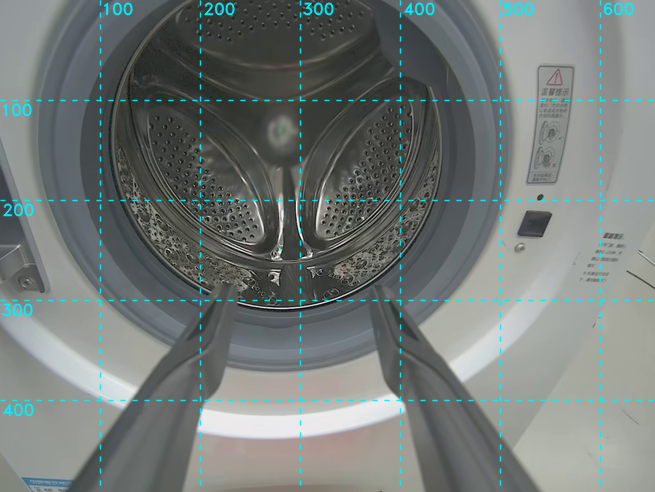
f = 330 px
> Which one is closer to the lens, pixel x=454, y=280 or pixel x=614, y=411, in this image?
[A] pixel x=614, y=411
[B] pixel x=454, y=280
[B]
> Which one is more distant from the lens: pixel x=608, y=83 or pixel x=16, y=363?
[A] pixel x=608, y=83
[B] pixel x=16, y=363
[B]
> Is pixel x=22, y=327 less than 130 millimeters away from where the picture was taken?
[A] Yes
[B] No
[B]
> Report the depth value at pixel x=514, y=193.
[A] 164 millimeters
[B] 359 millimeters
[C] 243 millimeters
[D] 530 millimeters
[C]
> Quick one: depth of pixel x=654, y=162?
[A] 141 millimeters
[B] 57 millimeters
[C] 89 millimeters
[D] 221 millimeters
[D]
